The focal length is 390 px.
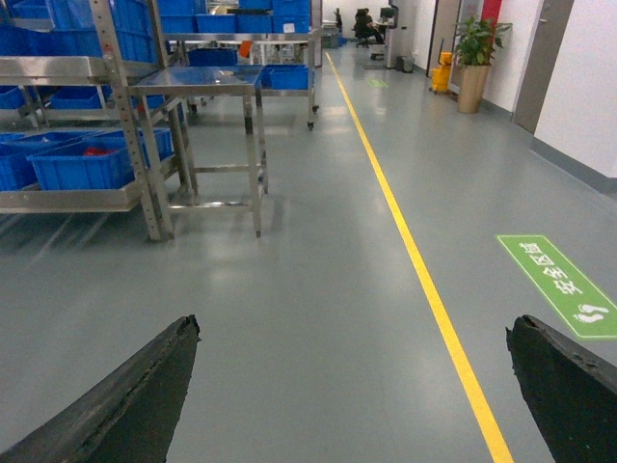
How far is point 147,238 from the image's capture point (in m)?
2.081

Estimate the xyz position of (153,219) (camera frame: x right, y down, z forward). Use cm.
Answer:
(-81.4, -10.4, 195.3)

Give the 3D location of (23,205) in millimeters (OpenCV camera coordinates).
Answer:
(-1308, -154, 1731)

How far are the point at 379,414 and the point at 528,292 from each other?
95.0 cm

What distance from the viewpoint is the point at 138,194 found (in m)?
1.866

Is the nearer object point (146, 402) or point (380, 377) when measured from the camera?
point (146, 402)

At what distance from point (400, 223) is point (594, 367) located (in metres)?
2.197

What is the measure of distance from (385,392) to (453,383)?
23.5cm

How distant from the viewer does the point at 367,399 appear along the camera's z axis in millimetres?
1220

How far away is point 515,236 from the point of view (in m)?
2.103

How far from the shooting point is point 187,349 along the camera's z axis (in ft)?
0.303

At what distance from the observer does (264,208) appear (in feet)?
7.839

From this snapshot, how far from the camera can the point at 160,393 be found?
0.079 m

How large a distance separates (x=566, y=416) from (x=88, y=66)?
1.782 metres

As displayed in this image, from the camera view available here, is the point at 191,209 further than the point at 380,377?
Yes

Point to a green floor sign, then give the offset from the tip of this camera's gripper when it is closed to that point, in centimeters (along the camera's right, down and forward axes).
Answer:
(558,285), offset (108.8, 18.4, 163.3)

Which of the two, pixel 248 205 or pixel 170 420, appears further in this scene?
pixel 248 205

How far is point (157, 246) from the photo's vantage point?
2011mm
